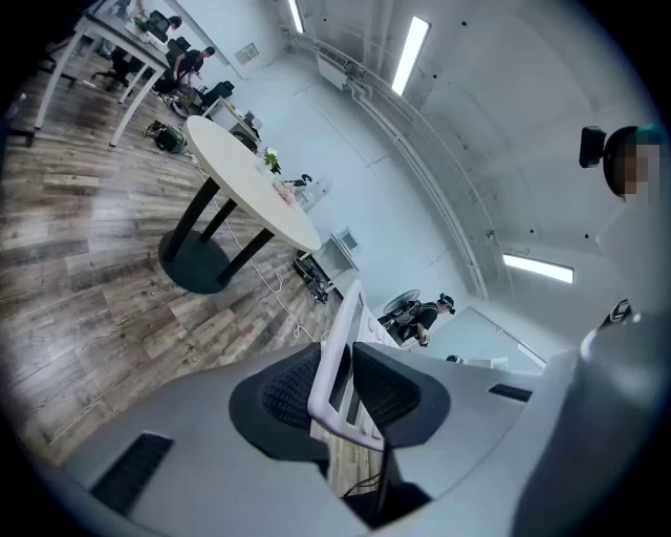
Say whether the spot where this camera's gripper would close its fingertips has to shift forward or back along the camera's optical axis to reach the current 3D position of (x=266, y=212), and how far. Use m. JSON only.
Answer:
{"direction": "forward", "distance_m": 0.426}

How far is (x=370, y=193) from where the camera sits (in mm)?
3117

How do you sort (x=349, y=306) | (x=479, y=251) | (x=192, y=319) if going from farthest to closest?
(x=479, y=251) > (x=192, y=319) > (x=349, y=306)

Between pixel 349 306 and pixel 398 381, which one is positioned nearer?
pixel 398 381

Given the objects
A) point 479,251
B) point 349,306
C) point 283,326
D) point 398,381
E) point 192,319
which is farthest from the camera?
point 479,251

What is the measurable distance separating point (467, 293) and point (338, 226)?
3.74 metres

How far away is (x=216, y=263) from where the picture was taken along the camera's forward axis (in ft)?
3.62

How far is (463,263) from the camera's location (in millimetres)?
3299

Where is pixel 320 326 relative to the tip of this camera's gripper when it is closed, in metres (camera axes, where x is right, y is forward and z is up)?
(-0.203, 1.857, -0.711)

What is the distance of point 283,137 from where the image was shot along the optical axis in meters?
2.94

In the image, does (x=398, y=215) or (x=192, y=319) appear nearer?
(x=192, y=319)

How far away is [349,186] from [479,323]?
4331 millimetres

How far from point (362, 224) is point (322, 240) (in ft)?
2.97

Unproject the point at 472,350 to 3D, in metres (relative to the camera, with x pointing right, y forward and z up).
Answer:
(2.910, 2.518, -1.774)

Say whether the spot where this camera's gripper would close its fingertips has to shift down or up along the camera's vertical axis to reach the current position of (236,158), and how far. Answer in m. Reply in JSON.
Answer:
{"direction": "up", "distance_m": 0.574}

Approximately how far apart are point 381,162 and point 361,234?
166.1 centimetres

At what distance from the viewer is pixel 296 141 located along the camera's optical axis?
295.2 cm

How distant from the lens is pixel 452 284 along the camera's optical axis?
3411 millimetres

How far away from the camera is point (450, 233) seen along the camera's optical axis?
125.15 inches

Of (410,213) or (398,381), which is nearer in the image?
(398,381)

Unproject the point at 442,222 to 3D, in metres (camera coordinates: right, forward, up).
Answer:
(2.453, 3.145, 1.023)

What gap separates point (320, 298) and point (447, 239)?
314.8 cm

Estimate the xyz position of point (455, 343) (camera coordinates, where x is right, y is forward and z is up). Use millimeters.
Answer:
(2722, 2888, -1724)

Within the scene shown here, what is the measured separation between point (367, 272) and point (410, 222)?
56.68 inches

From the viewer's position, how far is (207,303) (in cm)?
84.7

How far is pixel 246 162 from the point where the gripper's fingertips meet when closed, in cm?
101.7

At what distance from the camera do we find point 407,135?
2498 mm
